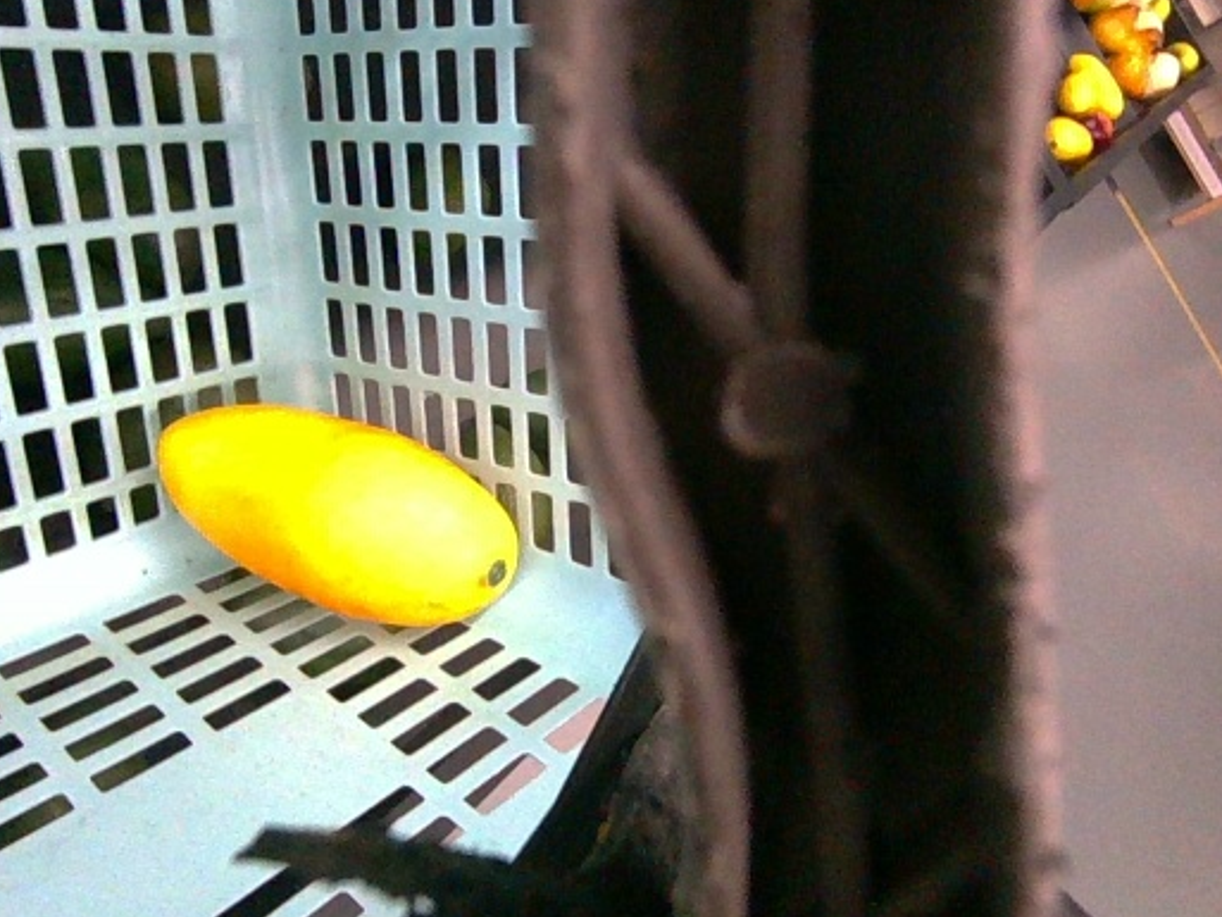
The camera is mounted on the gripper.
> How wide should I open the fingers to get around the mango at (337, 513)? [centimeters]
Looks like 5.6 centimeters.
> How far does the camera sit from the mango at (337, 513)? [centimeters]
Somewhere near 27.8 centimeters.
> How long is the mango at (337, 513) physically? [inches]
Estimated 4.6 inches.
